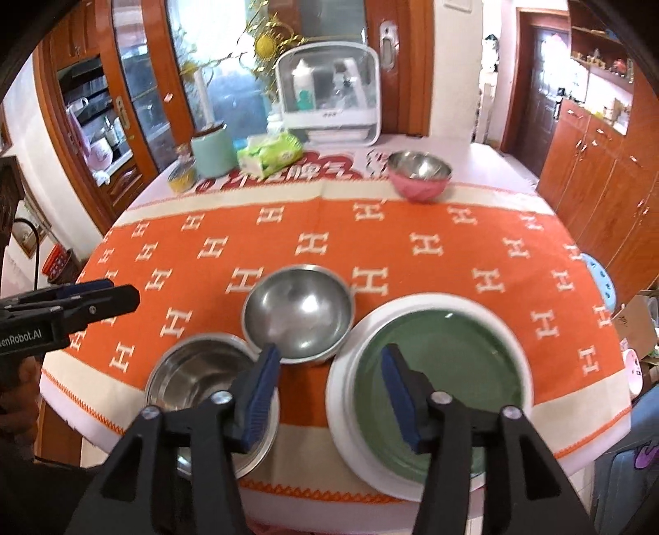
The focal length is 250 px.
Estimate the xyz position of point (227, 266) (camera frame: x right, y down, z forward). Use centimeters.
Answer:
(-15.6, -2.6, 35.9)

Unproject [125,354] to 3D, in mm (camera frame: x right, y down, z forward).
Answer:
(-304, 105, 270)

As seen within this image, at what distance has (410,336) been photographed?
0.23 m

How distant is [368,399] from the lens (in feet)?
0.65

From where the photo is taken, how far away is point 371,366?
0.705ft

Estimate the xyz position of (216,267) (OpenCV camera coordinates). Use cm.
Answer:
(-17.6, -2.5, 35.9)

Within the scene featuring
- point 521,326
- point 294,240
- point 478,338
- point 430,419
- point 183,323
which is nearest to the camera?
point 430,419

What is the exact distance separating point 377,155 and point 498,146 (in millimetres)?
3135

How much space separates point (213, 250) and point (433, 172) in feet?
1.36

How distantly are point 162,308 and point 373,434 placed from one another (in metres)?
0.33

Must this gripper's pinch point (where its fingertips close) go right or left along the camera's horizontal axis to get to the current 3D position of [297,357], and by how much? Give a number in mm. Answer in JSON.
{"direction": "left", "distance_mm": 31}

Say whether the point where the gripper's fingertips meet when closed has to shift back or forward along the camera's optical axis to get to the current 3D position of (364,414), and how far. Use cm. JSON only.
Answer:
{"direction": "forward", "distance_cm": 5.9}

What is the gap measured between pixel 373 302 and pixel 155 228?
1.603 feet

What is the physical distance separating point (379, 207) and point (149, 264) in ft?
1.43

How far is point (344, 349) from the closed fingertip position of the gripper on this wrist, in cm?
12.5

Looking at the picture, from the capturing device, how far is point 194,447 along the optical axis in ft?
0.17

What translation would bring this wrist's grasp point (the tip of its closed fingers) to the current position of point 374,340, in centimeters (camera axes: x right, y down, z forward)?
(4.0, 1.7, 9.9)

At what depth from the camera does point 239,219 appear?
43.0 cm

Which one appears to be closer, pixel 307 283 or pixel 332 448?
pixel 332 448

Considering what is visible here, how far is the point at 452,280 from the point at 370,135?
18.57 inches

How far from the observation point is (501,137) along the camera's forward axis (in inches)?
89.03

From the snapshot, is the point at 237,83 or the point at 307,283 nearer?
the point at 307,283

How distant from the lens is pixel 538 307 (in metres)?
0.27

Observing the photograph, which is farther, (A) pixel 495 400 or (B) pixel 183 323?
(B) pixel 183 323

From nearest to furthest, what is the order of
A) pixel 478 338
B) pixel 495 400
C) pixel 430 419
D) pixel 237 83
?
pixel 430 419 < pixel 495 400 < pixel 478 338 < pixel 237 83

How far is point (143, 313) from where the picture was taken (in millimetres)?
313

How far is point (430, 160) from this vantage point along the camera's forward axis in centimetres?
41.5
